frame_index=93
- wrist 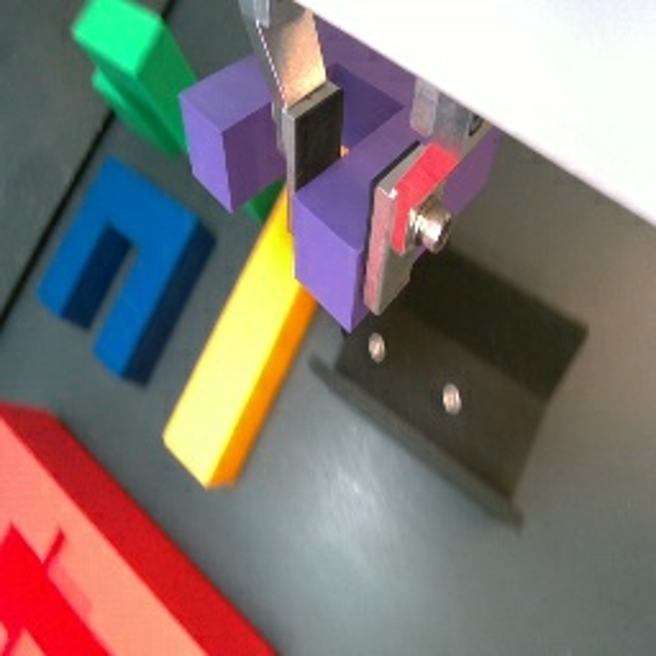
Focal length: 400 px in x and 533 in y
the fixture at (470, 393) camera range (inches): 9.5
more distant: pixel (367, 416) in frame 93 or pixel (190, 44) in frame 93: pixel (190, 44) in frame 93
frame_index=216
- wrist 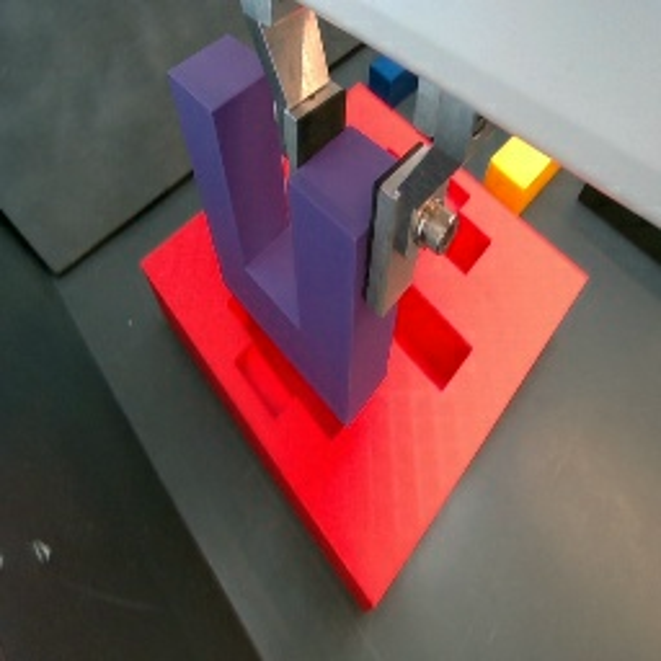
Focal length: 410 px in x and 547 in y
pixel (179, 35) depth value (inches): 14.7
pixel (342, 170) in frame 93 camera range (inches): 6.0
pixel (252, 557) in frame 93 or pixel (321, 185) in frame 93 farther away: pixel (252, 557) in frame 93
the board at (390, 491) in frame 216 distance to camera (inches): 9.1
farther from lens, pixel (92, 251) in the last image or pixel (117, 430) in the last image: pixel (92, 251) in the last image
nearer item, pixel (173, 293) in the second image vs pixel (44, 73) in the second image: pixel (173, 293) in the second image
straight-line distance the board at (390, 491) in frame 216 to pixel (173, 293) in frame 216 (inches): 6.9
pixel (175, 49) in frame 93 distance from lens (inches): 9.6
